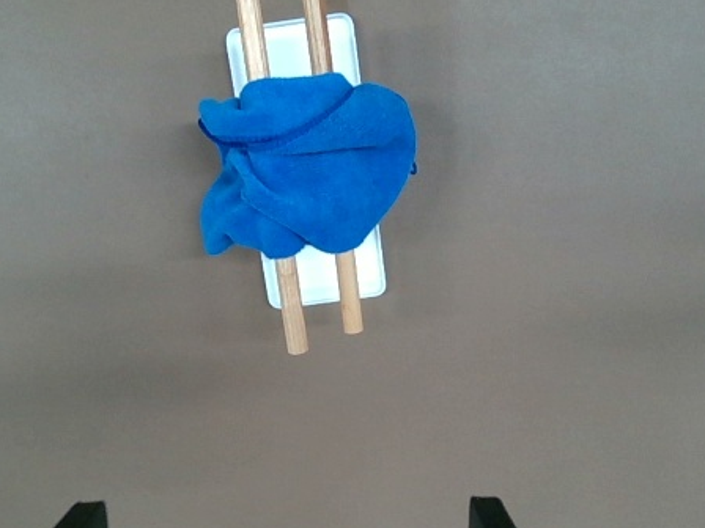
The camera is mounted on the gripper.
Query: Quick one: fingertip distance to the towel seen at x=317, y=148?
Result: Approximately 26.7 centimetres.
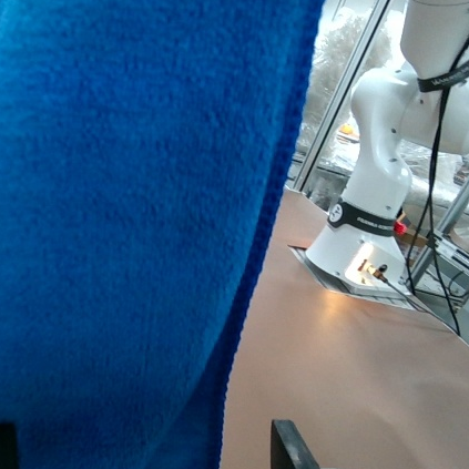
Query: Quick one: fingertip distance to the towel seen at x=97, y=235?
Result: Approximately 8.2 centimetres.
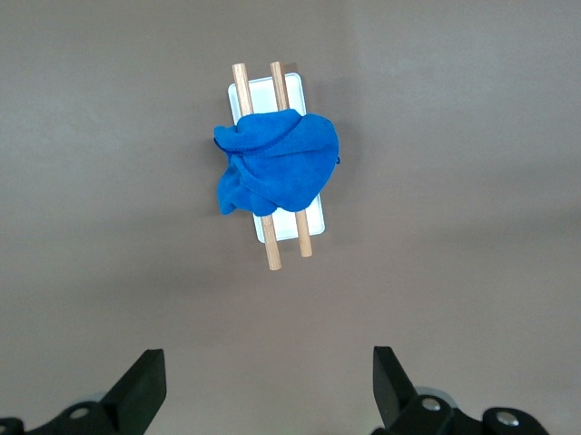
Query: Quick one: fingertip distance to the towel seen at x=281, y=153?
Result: Approximately 26.7 centimetres.
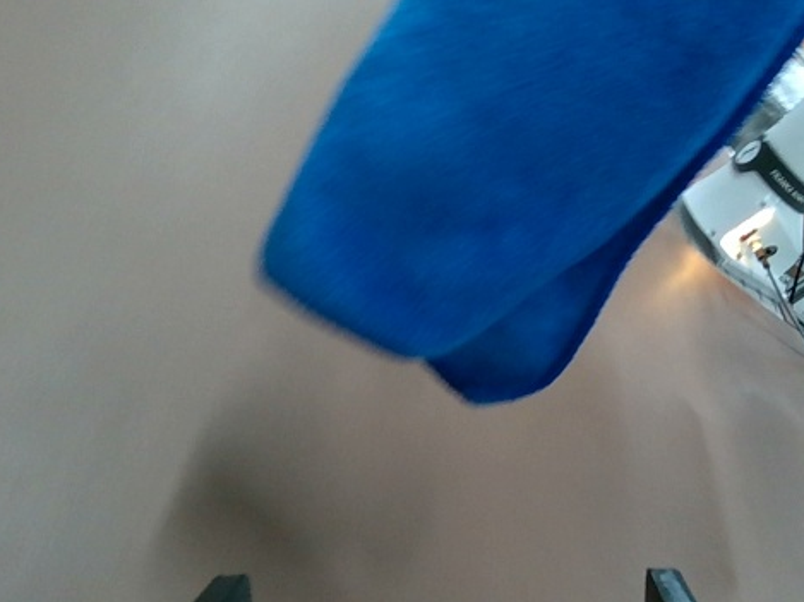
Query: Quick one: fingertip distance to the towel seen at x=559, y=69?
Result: Approximately 14.7 centimetres.
